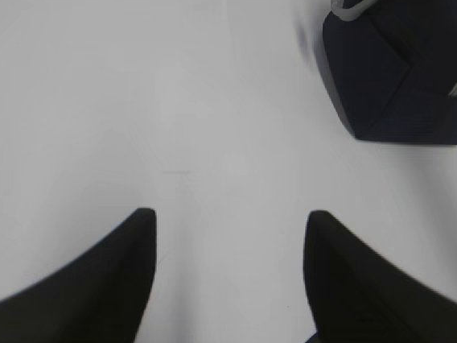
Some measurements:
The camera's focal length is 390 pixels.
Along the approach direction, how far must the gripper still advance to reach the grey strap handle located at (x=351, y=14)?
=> Around 406 mm
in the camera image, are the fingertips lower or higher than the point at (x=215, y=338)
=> Higher
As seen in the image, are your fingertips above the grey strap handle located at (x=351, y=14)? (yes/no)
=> No
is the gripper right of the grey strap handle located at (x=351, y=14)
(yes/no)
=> No
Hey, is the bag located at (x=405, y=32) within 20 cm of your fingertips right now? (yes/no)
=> No
